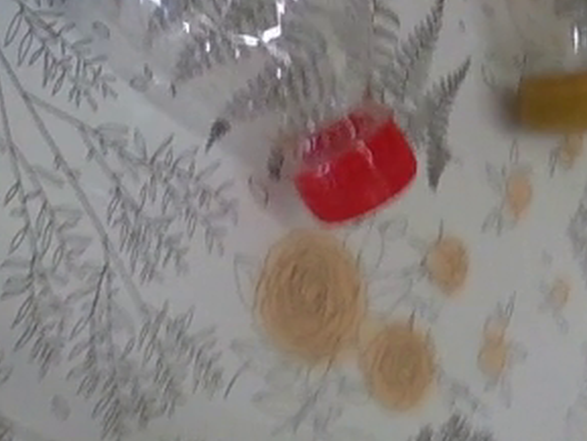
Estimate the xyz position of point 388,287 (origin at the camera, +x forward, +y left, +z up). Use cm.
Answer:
(26.0, -3.0, -2.2)

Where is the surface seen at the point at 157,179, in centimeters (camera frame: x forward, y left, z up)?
(21.5, 3.7, 1.1)

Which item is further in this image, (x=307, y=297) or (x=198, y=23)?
(x=307, y=297)

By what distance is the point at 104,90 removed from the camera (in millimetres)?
209

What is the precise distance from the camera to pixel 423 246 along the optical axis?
27.0 centimetres

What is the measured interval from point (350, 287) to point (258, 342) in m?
0.037

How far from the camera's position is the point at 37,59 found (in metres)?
0.199

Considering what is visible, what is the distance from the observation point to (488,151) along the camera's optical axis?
291 mm

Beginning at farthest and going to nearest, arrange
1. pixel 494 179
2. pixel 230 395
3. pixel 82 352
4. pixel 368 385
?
pixel 494 179, pixel 368 385, pixel 230 395, pixel 82 352

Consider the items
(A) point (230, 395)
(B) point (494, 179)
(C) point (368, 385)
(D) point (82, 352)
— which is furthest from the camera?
(B) point (494, 179)

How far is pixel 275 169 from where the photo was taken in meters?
0.238

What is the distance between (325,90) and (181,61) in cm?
4.1

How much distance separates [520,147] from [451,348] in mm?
79

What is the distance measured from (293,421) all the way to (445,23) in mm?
145

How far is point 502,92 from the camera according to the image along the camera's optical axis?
299 millimetres

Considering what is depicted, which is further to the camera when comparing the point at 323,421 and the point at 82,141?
the point at 323,421

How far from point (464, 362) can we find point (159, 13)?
15.4 centimetres

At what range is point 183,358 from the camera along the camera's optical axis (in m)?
0.214

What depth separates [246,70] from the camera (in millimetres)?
215

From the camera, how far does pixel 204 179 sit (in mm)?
224

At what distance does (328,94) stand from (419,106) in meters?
0.070

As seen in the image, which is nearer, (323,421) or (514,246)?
(323,421)

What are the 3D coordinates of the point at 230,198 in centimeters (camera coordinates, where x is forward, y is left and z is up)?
(22.8, 1.8, 0.6)
